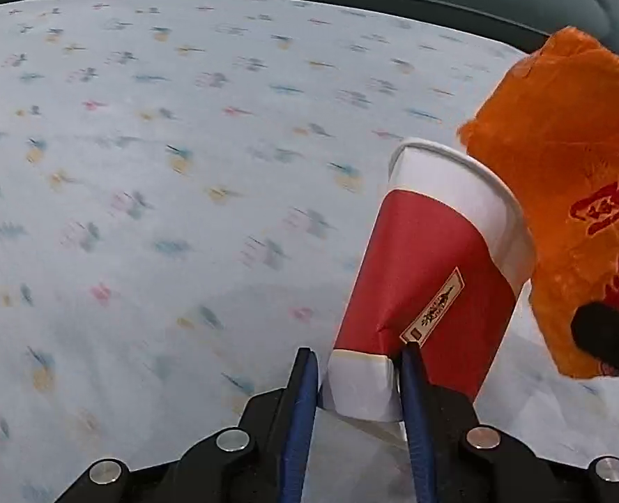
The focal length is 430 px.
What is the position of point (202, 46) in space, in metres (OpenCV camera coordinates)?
(-0.083, -0.151, 0.288)

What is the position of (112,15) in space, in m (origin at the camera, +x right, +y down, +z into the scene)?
(-0.172, -0.195, 0.295)

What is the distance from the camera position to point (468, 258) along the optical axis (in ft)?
0.413

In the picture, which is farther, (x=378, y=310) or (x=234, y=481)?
(x=378, y=310)

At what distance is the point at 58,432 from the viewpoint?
15.3cm

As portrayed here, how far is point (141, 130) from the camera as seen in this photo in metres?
0.241

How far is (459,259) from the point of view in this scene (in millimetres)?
124

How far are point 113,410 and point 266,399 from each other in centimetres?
10.7

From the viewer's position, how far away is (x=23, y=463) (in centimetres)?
14.2

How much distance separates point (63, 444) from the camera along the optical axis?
151mm

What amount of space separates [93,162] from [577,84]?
246 millimetres

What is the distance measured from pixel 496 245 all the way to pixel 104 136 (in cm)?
22.4

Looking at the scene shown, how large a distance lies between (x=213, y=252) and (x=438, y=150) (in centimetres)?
12.5

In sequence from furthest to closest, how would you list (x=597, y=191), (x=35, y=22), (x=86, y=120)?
(x=35, y=22) → (x=86, y=120) → (x=597, y=191)

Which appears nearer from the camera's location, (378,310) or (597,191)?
(378,310)

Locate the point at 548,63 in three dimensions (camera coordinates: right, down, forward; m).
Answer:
(0.092, -0.074, 0.138)

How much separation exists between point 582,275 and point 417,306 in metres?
0.089

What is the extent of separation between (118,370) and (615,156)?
22.4cm

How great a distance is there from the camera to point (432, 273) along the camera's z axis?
0.119 metres

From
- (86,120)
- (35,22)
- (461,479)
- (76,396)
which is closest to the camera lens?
(461,479)

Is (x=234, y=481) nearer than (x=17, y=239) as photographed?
Yes

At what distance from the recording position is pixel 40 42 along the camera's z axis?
270 mm

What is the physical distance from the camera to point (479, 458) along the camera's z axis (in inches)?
2.70
